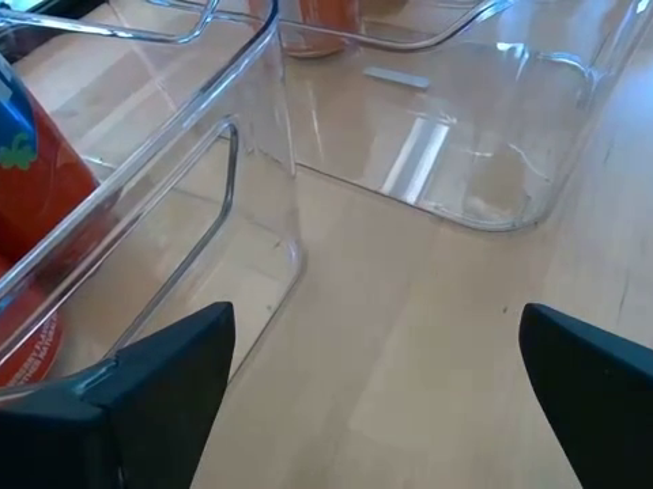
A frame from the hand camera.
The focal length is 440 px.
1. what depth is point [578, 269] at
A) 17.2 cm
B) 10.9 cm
A
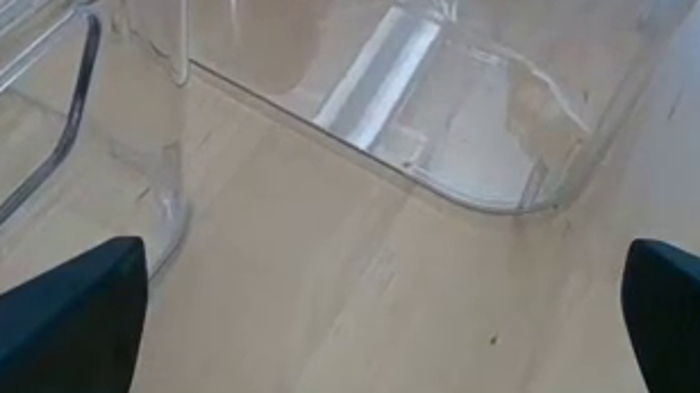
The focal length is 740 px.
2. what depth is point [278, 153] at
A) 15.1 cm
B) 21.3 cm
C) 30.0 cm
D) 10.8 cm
B
